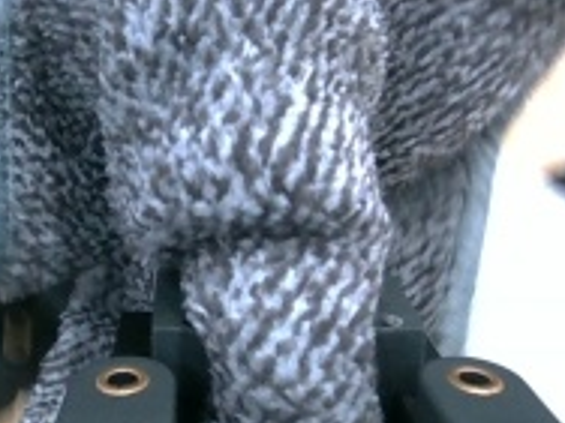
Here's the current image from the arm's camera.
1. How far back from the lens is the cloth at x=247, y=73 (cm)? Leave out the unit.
7.1
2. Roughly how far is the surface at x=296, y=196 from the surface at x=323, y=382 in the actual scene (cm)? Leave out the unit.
2.0
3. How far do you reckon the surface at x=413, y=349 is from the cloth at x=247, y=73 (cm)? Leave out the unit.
3.7
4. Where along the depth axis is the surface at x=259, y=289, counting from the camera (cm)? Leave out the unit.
7.1
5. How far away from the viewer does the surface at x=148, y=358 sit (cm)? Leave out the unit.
7.5
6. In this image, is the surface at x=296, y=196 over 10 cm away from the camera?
No
